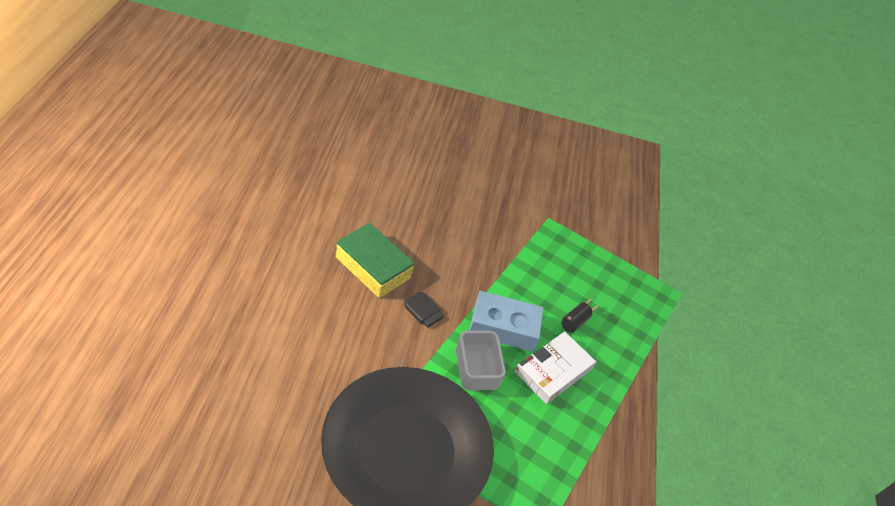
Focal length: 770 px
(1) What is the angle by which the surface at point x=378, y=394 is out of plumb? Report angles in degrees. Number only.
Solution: 64
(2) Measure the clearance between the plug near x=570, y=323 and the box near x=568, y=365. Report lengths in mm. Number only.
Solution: 14
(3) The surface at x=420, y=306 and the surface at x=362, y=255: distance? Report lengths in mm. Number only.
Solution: 100
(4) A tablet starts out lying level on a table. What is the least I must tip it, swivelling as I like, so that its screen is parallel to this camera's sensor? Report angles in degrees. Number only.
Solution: 43
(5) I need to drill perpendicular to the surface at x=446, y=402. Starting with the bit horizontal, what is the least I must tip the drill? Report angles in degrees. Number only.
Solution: 63
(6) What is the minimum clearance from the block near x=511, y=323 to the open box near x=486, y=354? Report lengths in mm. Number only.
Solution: 6
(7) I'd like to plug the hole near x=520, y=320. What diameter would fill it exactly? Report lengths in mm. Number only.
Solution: 26
